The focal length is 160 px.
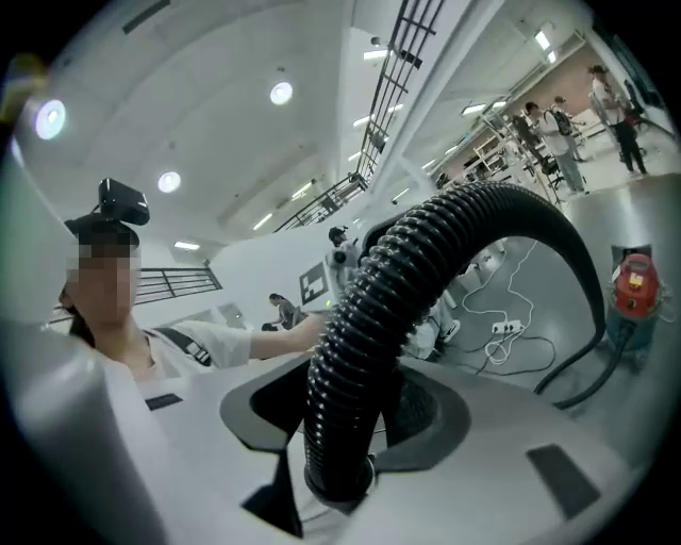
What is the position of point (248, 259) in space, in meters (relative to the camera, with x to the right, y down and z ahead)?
(-2.624, -0.461, 3.935)

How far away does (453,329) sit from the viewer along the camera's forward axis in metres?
1.347

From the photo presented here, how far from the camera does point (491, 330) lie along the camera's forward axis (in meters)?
1.030

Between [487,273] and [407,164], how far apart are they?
10.521 ft

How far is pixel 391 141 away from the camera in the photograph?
2.969 meters

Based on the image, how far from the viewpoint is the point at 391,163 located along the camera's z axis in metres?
3.673

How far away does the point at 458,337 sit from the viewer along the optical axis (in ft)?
4.147

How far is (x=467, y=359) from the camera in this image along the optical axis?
3.332ft

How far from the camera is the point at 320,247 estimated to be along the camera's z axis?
395.5 centimetres

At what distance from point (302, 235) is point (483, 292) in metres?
3.822

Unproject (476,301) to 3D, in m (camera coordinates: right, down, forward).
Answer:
(1.377, 0.269, 1.428)

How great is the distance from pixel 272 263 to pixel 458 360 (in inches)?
161.45

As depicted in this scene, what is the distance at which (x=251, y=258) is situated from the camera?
3933 mm

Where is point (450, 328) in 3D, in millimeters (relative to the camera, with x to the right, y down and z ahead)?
(1002, 500, 1353)

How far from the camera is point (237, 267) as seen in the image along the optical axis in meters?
3.932
